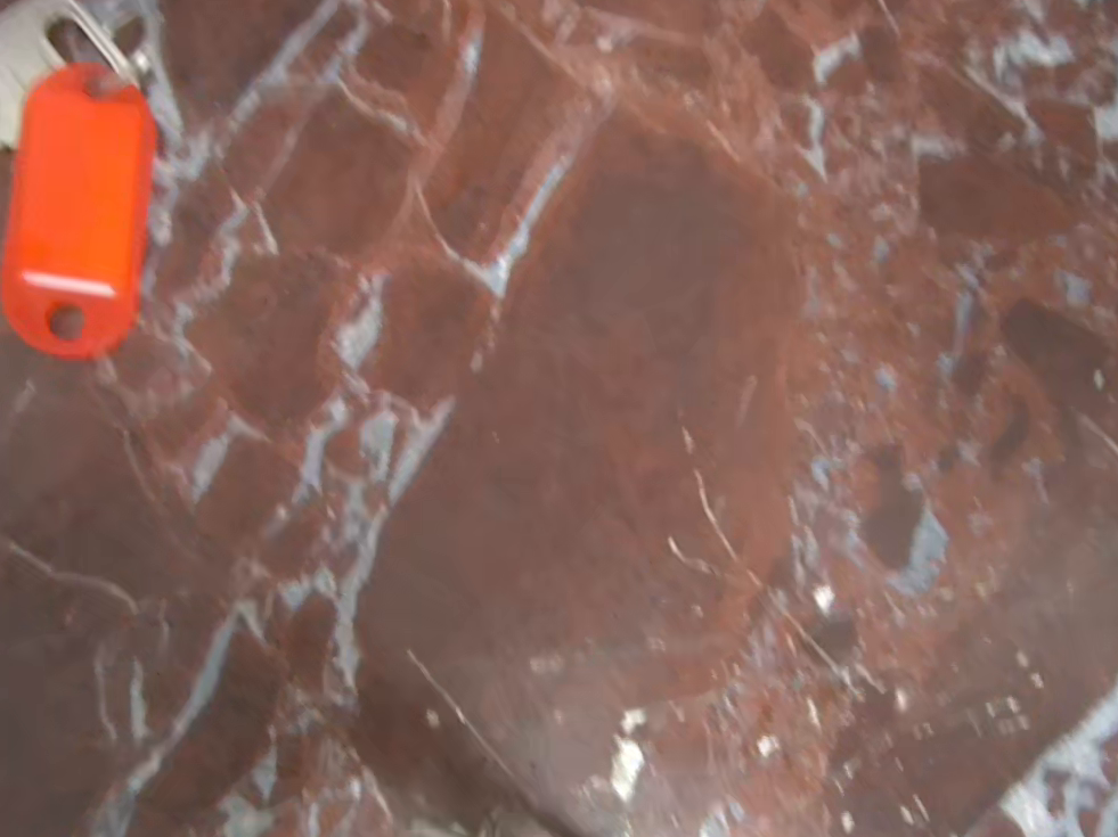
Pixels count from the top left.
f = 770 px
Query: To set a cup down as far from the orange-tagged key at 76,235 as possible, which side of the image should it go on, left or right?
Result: Right
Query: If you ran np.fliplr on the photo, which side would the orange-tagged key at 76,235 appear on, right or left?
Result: Right
